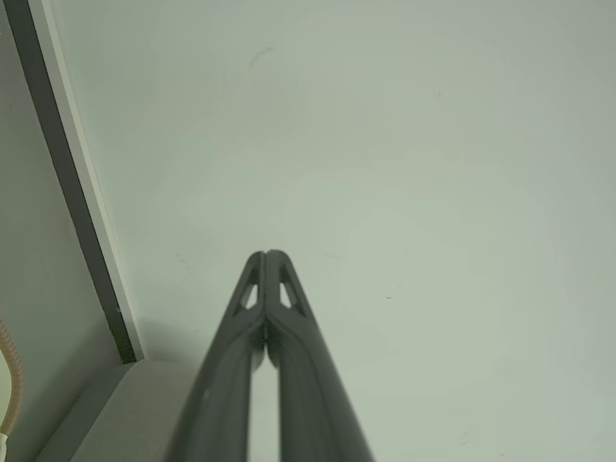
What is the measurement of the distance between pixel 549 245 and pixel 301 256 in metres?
0.329

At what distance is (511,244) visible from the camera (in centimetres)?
50.0

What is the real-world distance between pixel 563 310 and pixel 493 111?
1.013 feet

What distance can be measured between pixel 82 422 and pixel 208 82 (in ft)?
1.793

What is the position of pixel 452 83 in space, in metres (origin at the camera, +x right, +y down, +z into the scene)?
(0.161, -0.164, 0.429)

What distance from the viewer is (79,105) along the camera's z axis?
1.572 feet

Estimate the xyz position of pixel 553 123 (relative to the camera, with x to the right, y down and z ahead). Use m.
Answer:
(0.272, -0.119, 0.433)

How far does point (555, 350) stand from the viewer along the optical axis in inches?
22.38

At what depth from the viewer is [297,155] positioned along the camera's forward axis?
0.491 meters

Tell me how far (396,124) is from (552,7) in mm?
181

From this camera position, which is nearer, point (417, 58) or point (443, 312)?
point (417, 58)

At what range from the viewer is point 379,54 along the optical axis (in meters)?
0.433

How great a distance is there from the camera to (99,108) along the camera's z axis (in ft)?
1.588

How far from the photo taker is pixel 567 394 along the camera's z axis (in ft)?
1.973

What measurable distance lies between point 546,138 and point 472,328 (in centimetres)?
28.5

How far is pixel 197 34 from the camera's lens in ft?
1.422

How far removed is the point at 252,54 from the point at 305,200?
0.199m

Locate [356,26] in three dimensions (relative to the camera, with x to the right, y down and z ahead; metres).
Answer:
(0.054, -0.232, 0.426)

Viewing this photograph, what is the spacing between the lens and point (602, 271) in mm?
509

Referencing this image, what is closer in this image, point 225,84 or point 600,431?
point 225,84
